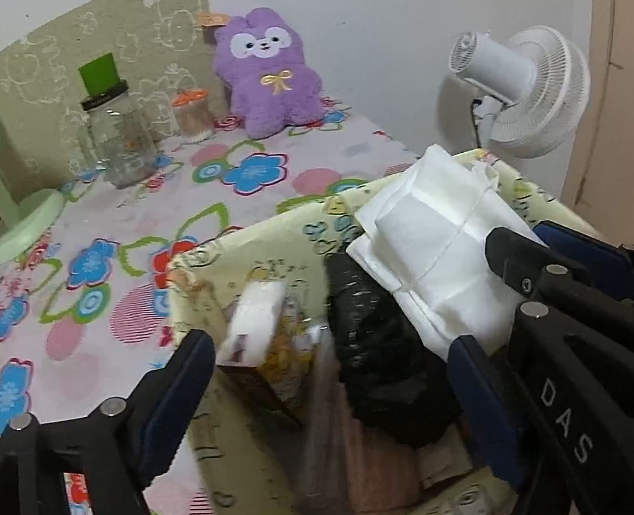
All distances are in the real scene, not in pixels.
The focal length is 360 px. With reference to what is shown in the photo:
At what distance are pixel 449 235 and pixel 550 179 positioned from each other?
4.011 feet

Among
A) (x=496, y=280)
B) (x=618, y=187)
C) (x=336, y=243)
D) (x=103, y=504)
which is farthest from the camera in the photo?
(x=618, y=187)

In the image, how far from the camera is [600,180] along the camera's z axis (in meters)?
0.892

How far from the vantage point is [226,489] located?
3.53 inches

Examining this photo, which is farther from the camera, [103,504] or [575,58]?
[575,58]

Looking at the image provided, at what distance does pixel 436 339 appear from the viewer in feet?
0.441

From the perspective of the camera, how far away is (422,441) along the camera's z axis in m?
0.144

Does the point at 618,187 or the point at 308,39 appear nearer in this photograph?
the point at 308,39

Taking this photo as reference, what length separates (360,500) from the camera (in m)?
0.130

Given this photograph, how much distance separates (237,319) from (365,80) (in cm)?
62.1

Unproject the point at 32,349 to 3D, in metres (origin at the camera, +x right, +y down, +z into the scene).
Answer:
(-0.283, 0.095, 0.262)

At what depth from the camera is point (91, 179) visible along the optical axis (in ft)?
1.661

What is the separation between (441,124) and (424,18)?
0.865 ft

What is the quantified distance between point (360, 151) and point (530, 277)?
33.8cm

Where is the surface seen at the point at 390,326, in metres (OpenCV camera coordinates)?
(0.032, 0.030, 0.152)

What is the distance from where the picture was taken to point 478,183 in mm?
141

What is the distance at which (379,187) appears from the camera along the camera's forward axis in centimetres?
18.4

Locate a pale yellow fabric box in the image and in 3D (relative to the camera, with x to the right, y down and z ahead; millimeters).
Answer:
(204,253), at (-54, -2, 165)
